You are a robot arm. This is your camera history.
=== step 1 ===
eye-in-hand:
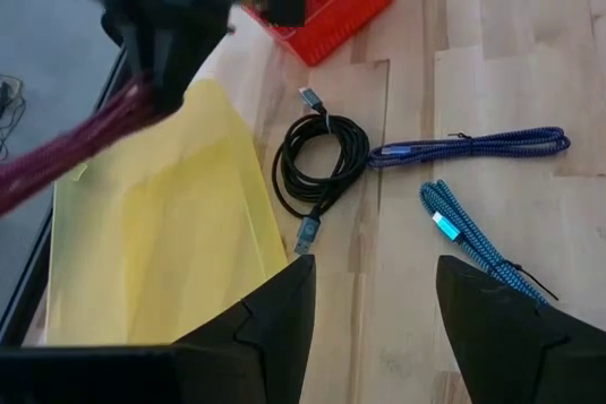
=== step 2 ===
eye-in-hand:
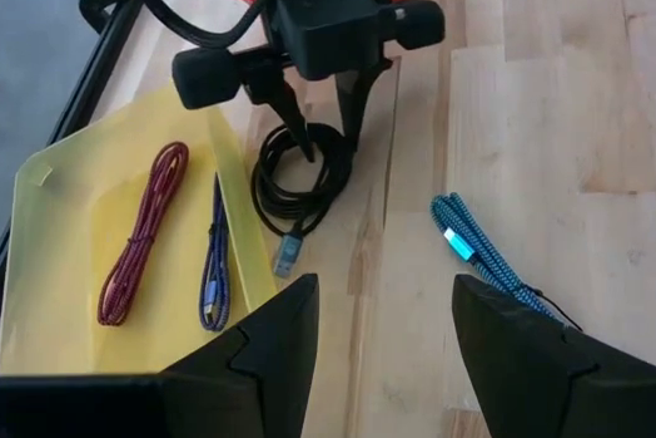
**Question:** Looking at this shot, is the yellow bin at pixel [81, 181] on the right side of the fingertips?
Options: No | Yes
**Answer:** No

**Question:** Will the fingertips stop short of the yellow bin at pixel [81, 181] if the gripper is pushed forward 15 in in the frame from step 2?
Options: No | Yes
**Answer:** No

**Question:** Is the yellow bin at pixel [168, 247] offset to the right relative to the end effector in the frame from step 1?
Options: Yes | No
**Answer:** No

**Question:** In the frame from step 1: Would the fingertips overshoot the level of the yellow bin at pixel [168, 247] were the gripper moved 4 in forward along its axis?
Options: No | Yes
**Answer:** No

